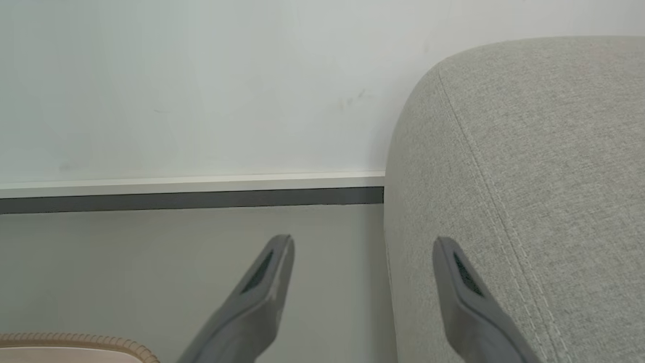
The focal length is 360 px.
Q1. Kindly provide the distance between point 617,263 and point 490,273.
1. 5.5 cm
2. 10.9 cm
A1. 1

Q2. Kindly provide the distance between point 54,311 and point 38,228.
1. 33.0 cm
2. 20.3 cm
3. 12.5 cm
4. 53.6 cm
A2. 2

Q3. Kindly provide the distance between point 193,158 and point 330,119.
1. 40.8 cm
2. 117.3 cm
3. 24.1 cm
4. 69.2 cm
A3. 3

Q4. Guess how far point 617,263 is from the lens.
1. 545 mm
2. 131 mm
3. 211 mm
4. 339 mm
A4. 2

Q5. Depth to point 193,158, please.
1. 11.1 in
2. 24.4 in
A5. 2

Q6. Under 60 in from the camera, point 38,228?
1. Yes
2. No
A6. 1

